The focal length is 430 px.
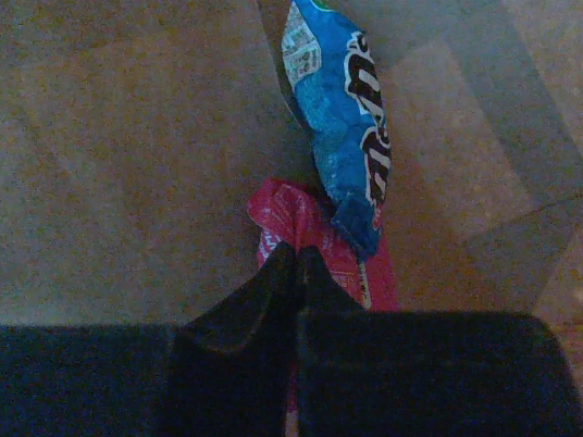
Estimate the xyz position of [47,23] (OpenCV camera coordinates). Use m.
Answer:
(-0.080, -0.064, 0.142)

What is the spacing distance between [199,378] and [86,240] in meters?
0.110

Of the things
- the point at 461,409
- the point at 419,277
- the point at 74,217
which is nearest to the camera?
the point at 461,409

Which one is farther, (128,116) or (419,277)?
(419,277)

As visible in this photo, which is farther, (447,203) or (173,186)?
(447,203)

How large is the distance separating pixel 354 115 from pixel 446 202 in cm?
11.1

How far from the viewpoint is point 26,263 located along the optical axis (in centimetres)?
12.5

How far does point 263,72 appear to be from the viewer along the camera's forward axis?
0.194 metres

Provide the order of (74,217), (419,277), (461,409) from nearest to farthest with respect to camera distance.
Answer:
(461,409) → (74,217) → (419,277)

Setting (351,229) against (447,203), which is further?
(447,203)

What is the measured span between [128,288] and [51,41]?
8.5 cm

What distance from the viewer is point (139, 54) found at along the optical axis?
0.159m

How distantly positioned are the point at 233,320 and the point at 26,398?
5.2 cm

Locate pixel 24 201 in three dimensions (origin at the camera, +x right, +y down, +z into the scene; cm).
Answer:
(-7.8, -0.5, 12.8)

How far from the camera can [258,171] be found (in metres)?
0.180

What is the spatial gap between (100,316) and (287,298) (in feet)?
0.220

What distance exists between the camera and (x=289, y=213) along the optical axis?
0.155 m

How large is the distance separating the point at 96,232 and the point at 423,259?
16.8 cm

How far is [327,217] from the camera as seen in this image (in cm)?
16.4

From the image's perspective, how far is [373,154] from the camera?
0.181m

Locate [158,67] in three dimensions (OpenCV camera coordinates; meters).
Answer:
(-0.050, -0.057, 0.162)

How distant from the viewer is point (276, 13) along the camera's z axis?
0.206 m

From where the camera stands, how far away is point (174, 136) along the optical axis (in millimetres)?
161
